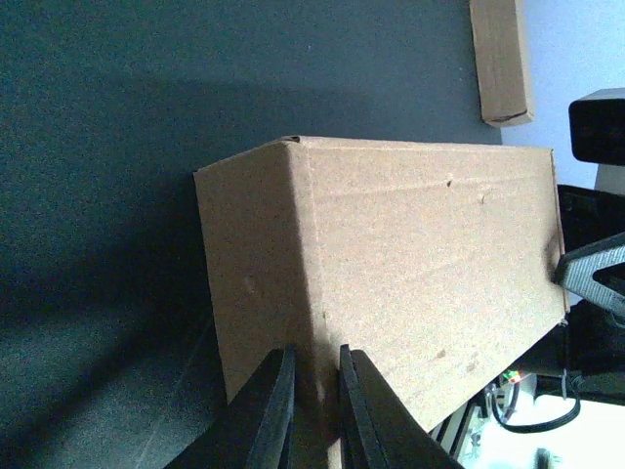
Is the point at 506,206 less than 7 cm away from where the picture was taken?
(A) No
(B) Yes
A
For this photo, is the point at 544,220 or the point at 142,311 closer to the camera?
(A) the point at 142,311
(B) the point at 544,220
A
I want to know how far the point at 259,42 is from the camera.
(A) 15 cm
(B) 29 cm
A
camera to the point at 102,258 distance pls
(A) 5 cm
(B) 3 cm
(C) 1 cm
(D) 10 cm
D
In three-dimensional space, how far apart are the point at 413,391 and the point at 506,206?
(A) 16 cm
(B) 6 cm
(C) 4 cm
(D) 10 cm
D
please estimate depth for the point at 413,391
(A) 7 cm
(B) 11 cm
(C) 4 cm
B
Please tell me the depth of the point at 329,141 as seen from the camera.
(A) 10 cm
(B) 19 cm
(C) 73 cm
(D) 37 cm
A
